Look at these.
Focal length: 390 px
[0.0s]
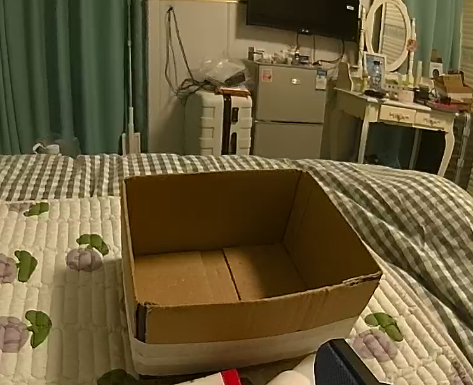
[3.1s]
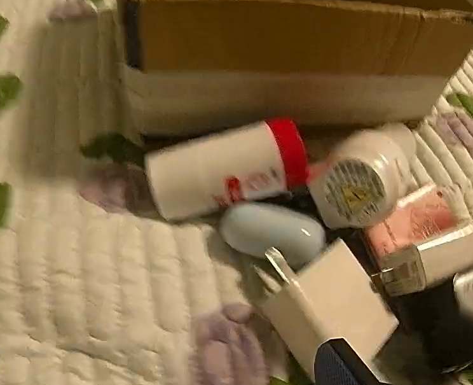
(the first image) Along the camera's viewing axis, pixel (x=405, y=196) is 2 ft out.
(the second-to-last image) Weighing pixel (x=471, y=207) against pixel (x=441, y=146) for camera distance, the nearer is pixel (x=471, y=207).
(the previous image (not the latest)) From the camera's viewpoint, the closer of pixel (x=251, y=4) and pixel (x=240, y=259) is pixel (x=240, y=259).
